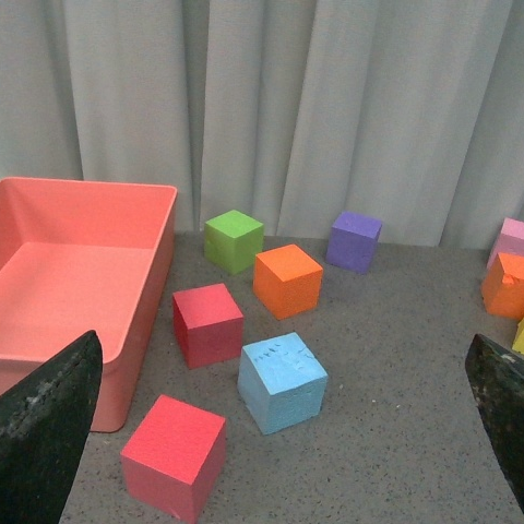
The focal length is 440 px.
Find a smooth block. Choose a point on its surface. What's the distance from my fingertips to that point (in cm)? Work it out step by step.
Where the fingertips would meet: pixel (284, 347), depth: about 10.2 cm
Smooth block: pixel (171, 457), depth: about 31.5 cm
Ahead = object depth - fingertip depth = 31.5 - 10.2 = 21.3 cm
Right of the fingertips: about -6.0 cm
Down from the fingertips: about 11.9 cm
Straight-line distance = sqrt(ahead^2 + right^2 + down^2) = sqrt(21.3^2 + (-6.0)^2 + 11.9^2) = 25.1 cm
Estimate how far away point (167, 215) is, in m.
0.54
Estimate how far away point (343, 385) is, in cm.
45.6
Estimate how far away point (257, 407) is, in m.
0.40
